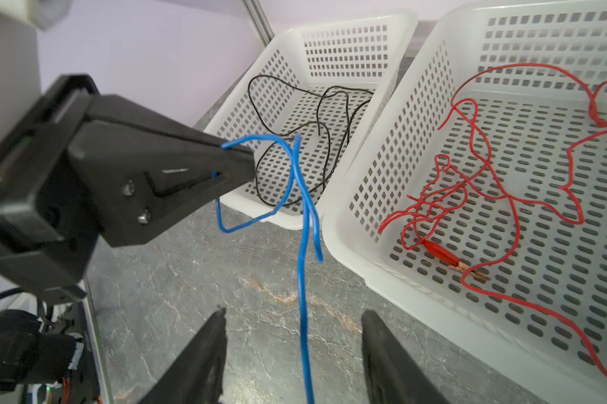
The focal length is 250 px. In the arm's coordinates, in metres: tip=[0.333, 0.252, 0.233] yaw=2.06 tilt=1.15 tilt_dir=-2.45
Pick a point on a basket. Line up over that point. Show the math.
Basket: pixel (574, 269)
Going straight down, the gripper lands at: (376, 359)
Error right in the picture ≈ 0.188 m
Error up in the picture ≈ 0.058 m
Picture right, in the arm's axes = (cos(yaw), sin(yaw)) = (cos(2.06), sin(2.06)) = (-0.470, 0.883)
Picture up, in the arm's axes = (-sin(yaw), cos(yaw)) = (-0.883, -0.470)
Move = error right · picture right + error up · picture up = 0.188 · (-0.470, 0.883) + 0.058 · (-0.883, -0.470) = (-0.140, 0.139) m
Goal = tip + move = (0.333, 0.252) + (-0.140, 0.139) = (0.193, 0.391) m
Length of the move = √((-0.140)² + 0.139²) = 0.197 m
Lined up to begin with (within 0.02 m)? 0.197 ≥ 0.02, so no
